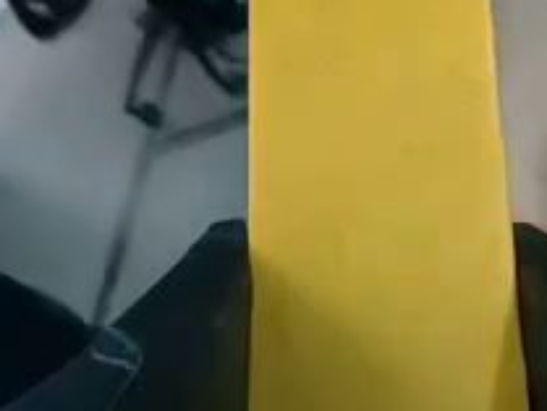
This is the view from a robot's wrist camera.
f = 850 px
How far from the surface at column 105, row 252 is the surface at column 226, row 291 (m)? Reply in plain English. -> Straight-line distance, the surface at column 226, row 291 to the surface at column 105, row 252: 2.4 m.
What's the camera's distance to the surface at column 176, row 187 (m)? Reply in plain English. -> By my estimate, the surface at column 176, row 187 is 2.3 m from the camera.
i need the depth for the surface at column 105, row 252
I need it in m. Reply in plain English. -> The camera sees the surface at column 105, row 252 at a depth of 2.4 m.
How far does the surface at column 95, row 174 lie from the point of view of this shot (m)? Reply in plain English. -> From where the picture was taken, the surface at column 95, row 174 is about 2.6 m away.
Tell me the distance from the viewpoint to the surface at column 126, row 281. I need it in m. Reply in plain English. -> The camera is separated from the surface at column 126, row 281 by 2.3 m.
